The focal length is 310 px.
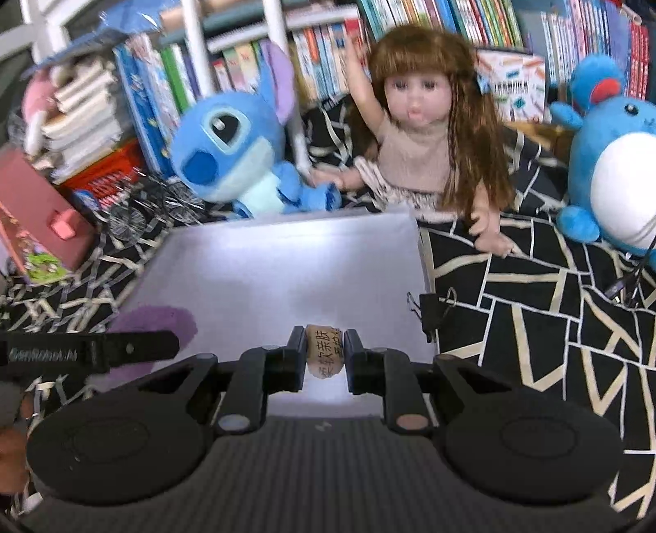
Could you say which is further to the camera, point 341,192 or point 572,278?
point 341,192

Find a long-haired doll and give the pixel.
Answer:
(418, 131)

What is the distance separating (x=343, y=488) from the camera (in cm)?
3.9

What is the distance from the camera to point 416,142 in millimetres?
286

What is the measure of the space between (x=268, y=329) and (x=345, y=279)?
85 mm

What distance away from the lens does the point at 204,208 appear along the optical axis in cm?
42.5

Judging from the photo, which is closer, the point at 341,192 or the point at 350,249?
the point at 350,249

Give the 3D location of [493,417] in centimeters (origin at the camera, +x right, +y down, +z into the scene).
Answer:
(3.6, 3.4, 5.2)

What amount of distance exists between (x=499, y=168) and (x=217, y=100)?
0.960 ft

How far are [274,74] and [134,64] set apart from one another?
218mm

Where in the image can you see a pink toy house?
(45,238)

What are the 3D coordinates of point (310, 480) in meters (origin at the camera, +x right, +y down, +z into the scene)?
(-0.002, 0.036, 0.041)

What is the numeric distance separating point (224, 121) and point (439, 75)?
0.685 ft

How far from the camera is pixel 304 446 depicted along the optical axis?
5.0cm

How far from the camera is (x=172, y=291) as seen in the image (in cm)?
31.6

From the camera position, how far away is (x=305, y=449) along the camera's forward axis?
0.161 ft

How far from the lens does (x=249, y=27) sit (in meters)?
0.303

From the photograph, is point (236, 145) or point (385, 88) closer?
point (385, 88)

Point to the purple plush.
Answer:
(164, 324)

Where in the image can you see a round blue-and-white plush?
(615, 176)

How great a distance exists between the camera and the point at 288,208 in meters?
0.332

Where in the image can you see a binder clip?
(426,311)
